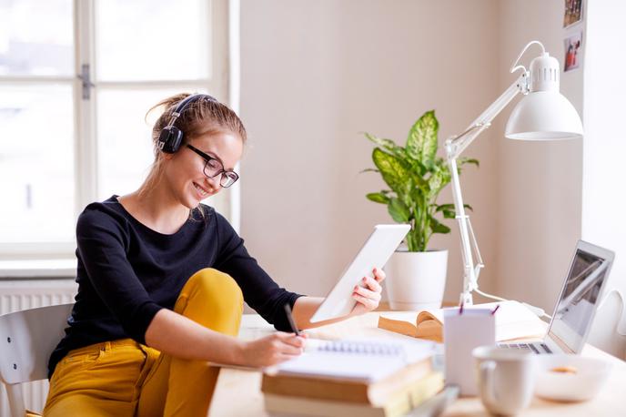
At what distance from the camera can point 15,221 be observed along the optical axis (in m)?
2.73

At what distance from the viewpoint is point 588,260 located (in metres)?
1.15

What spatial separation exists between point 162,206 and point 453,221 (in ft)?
4.18

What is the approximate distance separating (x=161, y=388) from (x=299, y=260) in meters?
1.27

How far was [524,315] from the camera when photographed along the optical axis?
1446mm

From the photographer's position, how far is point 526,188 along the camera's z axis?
7.25 feet

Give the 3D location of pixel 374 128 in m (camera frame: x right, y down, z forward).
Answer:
(0.22, -0.29, 2.49)

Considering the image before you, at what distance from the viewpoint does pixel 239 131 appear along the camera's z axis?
153cm

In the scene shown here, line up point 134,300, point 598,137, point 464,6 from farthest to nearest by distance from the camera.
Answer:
point 464,6
point 598,137
point 134,300

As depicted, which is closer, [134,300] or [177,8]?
[134,300]

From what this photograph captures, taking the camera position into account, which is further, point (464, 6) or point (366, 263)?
point (464, 6)

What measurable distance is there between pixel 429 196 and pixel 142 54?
1.34 meters

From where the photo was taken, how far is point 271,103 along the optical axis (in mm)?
2488

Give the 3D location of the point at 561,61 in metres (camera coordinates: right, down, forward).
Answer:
(0.69, -0.41, 1.90)

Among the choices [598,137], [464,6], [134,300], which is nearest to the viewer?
[134,300]

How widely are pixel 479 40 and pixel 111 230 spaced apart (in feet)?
5.30

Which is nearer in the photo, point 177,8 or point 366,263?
point 366,263

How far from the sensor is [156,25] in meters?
2.70

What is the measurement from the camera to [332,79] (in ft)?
8.16

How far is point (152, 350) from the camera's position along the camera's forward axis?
144 cm

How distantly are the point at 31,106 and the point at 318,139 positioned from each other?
117 centimetres

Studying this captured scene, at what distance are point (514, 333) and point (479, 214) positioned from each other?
120 cm

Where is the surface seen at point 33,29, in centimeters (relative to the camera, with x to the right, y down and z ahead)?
(-110, -70, 269)
